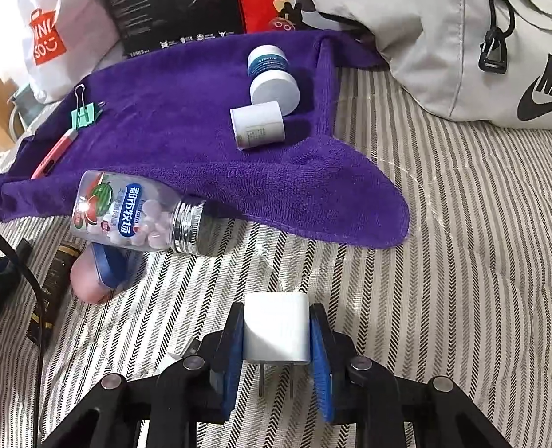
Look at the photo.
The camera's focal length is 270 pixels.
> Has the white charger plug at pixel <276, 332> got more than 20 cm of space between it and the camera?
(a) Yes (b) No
b
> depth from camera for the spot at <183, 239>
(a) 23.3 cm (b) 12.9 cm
b
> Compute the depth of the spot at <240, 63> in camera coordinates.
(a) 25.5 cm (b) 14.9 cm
a
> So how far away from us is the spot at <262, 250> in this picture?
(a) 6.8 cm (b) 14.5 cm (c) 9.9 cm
b
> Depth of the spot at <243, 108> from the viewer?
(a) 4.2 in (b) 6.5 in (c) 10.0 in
b
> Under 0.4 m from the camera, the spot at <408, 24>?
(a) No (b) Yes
b
